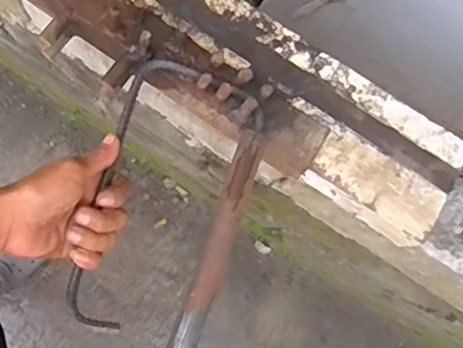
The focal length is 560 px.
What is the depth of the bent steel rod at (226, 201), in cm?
51.8
